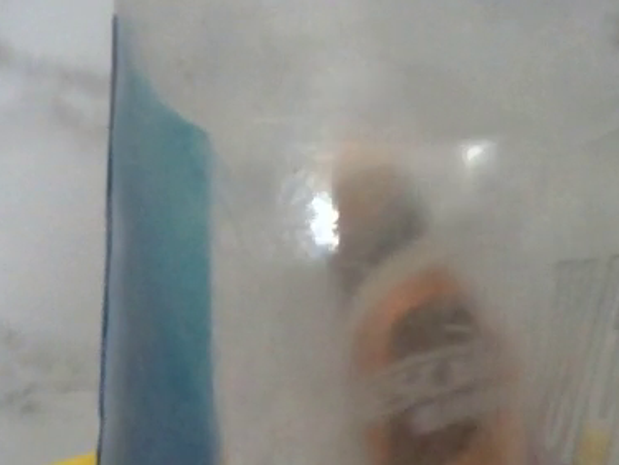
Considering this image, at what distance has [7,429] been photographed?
0.201m

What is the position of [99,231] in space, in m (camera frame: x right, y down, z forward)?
(-0.072, 0.000, 0.232)

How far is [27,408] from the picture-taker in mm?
205

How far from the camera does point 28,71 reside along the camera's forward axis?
25.1 cm

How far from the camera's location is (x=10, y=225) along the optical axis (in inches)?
8.93

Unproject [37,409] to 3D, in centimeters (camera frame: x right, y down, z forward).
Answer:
(-8.4, 5.5, 20.5)

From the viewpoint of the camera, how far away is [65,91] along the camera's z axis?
0.251m

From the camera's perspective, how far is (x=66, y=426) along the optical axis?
0.205 meters

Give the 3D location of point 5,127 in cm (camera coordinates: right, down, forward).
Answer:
(-10.8, -3.7, 24.1)

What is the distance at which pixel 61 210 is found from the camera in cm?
23.2

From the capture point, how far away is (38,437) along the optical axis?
202mm

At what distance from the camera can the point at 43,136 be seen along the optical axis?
0.242m
